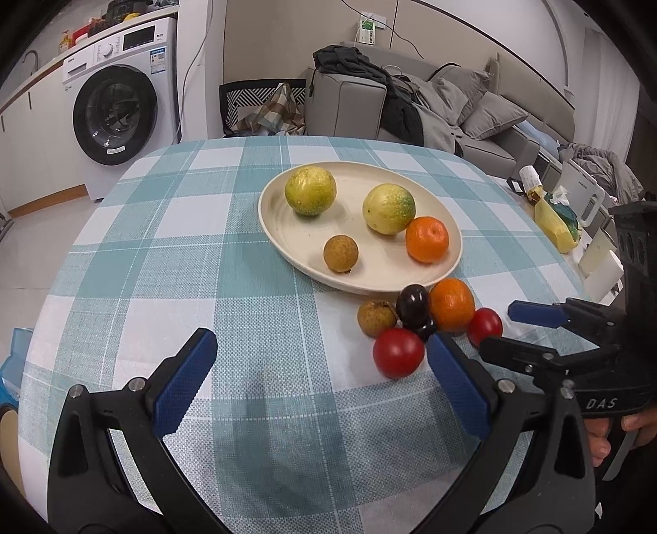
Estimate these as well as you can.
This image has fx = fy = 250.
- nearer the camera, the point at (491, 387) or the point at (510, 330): The point at (491, 387)
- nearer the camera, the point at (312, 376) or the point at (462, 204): The point at (312, 376)
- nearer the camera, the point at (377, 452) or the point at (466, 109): The point at (377, 452)
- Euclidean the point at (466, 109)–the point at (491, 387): 147.7 cm
